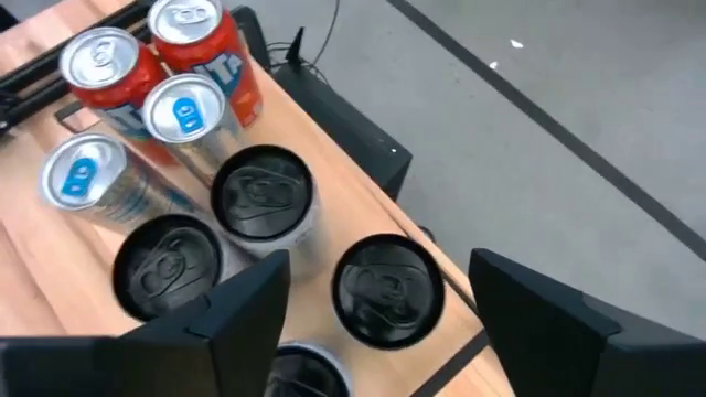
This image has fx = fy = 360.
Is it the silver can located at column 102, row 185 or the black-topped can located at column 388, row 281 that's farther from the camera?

The silver can.

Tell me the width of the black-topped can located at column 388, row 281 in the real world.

Approx. 54 mm.

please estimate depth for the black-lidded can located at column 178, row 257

Approx. 178 mm.

